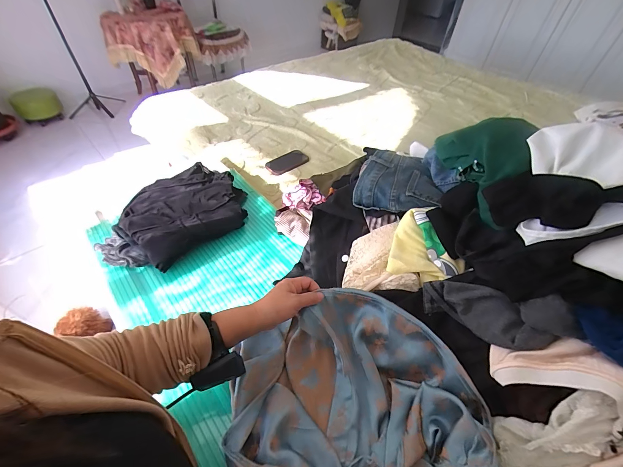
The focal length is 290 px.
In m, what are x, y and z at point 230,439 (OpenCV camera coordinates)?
(-0.115, 0.290, 0.405)

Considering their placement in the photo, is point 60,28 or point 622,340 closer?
point 622,340

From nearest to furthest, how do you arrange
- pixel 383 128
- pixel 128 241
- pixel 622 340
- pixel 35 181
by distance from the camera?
pixel 622 340 → pixel 128 241 → pixel 383 128 → pixel 35 181

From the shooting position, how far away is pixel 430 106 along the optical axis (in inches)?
52.88

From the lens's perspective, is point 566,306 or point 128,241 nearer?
point 566,306

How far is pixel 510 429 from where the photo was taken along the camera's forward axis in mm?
417

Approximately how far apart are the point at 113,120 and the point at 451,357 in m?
2.101

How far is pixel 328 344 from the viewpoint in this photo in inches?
19.22

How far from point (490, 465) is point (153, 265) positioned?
0.646 meters

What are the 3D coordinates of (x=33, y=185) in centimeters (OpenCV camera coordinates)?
(-138.2, -23.9, 143.4)

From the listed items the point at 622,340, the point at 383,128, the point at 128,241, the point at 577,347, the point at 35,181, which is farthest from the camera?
the point at 35,181

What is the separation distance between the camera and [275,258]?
2.227 ft

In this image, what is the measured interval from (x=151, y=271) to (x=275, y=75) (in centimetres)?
123.0

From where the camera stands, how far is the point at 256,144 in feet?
3.475

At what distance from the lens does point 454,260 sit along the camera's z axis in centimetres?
49.6

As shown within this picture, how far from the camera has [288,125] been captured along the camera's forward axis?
3.810 feet

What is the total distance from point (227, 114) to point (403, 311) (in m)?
1.011

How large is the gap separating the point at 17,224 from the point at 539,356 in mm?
1857

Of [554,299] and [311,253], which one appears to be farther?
[311,253]

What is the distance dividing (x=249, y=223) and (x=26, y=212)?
1.250 meters

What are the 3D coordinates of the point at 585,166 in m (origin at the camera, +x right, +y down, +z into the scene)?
(0.364, -0.089, 0.382)

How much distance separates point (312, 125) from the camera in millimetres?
1170

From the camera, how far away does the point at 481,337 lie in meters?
0.432
